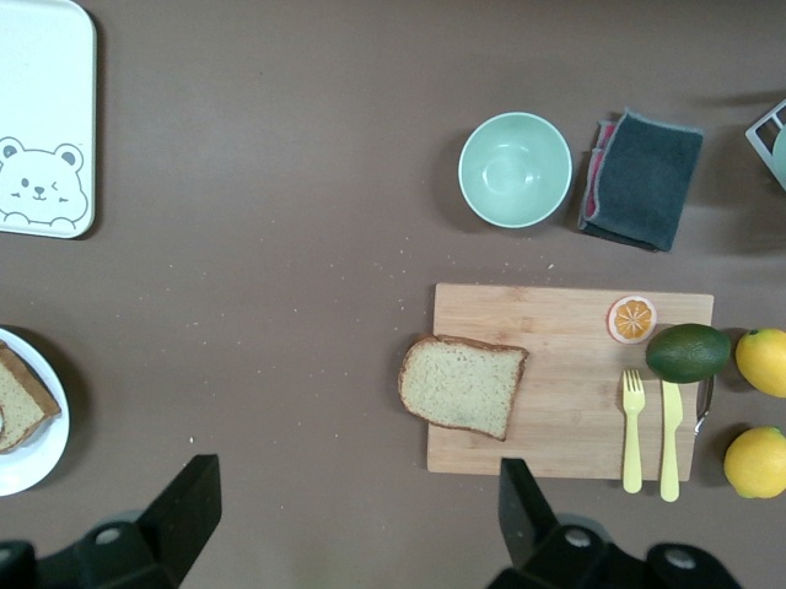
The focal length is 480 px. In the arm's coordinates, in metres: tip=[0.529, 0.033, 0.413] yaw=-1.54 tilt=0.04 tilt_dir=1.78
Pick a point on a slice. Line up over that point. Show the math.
Slice: pixel (457, 381)
Going straight down, the gripper lands at: (396, 303)
Offset right in the image ≈ 0.072 m
Offset up in the image ≈ -0.089 m
Image right, in the arm's axes = (cos(yaw), sin(yaw)) = (cos(-1.54), sin(-1.54)) = (0.031, -1.000)
Image up, in the arm's axes = (-sin(yaw), cos(yaw)) = (1.000, 0.031)
Move = offset right × image right + offset up × image up = 0.072 × (0.031, -1.000) + (-0.089) × (1.000, 0.031) = (-0.087, -0.075) m
Target = tip + move = (0.529, 0.033) + (-0.087, -0.075) = (0.442, -0.042) m
Length of the move = √((-0.087)² + (-0.075)²) = 0.115 m
Lined up before the move (within 0.02 m)? 0.115 ≥ 0.02, so no
